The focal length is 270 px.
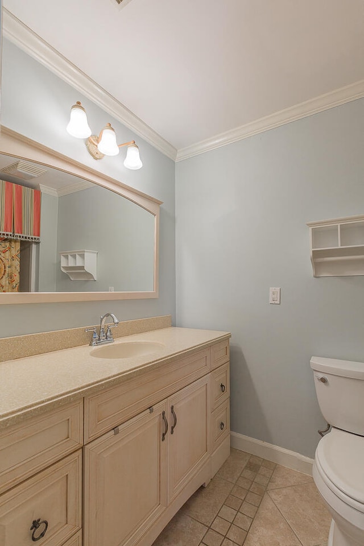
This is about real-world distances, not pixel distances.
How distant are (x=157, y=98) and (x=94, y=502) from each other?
210 centimetres

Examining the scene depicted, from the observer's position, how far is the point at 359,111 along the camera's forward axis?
5.49 ft

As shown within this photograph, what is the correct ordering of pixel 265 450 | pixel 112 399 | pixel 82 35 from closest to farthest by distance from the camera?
pixel 112 399, pixel 82 35, pixel 265 450

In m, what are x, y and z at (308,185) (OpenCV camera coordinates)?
(0.85, -0.58, 1.82)

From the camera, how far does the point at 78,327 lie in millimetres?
1534

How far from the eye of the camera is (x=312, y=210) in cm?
179

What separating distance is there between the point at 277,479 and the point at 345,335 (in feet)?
3.23

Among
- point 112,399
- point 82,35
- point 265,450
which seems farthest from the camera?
point 265,450

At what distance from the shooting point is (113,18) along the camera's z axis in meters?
1.26

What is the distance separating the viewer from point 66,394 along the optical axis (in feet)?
2.74

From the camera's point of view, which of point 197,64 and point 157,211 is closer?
point 197,64

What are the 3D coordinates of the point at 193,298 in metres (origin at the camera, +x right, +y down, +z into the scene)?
(0.10, 0.22, 2.28)

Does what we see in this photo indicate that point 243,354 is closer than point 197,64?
No

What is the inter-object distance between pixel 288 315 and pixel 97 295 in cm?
126

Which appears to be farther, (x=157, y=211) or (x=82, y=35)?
(x=157, y=211)

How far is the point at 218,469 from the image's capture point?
1.76 m

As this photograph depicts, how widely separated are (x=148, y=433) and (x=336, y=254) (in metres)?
1.42

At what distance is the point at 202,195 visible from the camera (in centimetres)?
227

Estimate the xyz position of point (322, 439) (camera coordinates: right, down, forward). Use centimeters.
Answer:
(68, 81, 132)

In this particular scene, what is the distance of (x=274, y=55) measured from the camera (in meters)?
1.46

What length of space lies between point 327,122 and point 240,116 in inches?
22.7

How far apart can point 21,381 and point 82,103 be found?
60.7 inches

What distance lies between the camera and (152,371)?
121 centimetres
